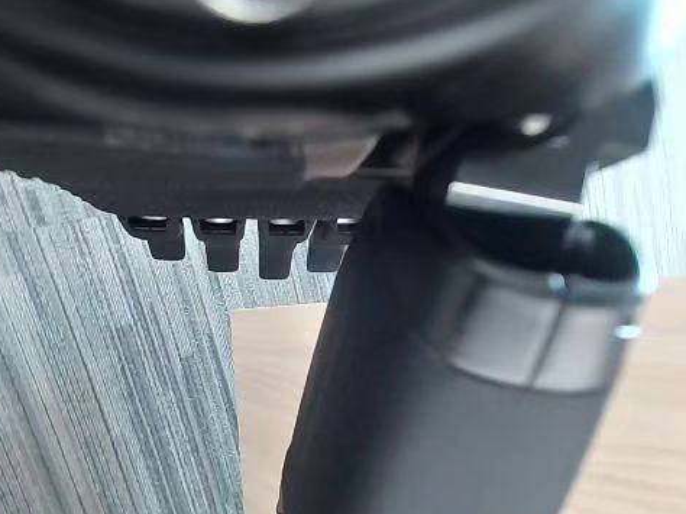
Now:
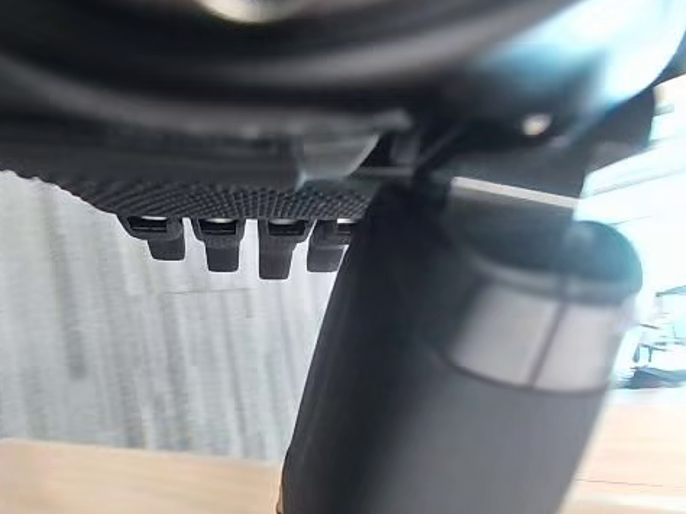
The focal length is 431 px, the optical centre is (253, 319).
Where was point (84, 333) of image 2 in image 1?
hidden
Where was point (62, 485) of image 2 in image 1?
hidden
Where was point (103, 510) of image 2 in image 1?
hidden
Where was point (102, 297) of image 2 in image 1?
hidden
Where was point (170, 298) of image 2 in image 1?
hidden
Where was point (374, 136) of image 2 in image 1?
on the gripper
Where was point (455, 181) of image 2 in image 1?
moved
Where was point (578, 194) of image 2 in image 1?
on the gripper
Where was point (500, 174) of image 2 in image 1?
moved
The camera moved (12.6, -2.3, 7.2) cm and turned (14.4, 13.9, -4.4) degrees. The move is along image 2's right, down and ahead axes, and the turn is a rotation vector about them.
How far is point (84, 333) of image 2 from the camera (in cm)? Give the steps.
Same point in image 1: hidden, so can't triangulate
Depth ≈ 70.4 cm
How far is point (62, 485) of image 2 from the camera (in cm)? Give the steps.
Same point in image 1: hidden, so can't triangulate
Depth ≈ 37.8 cm
